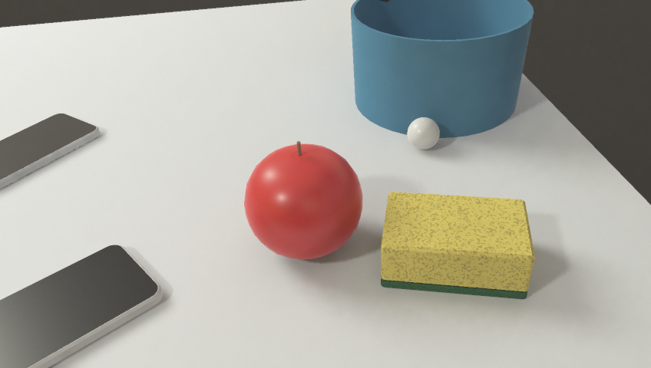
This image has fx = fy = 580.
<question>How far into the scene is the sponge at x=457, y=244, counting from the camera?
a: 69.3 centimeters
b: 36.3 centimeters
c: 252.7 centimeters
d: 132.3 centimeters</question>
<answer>b</answer>
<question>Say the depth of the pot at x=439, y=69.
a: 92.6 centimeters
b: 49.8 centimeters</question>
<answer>b</answer>
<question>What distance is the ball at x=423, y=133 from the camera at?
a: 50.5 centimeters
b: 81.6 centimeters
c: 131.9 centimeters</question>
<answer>a</answer>
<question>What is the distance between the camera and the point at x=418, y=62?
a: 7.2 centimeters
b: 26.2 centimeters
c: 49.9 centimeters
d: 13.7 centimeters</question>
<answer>c</answer>
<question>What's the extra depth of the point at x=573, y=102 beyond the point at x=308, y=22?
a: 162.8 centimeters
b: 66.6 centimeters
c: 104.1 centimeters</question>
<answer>a</answer>
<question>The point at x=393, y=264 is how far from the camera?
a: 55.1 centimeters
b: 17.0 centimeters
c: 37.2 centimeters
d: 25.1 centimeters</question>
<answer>c</answer>
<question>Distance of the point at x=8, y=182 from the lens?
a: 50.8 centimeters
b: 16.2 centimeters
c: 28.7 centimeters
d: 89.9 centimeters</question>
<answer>a</answer>
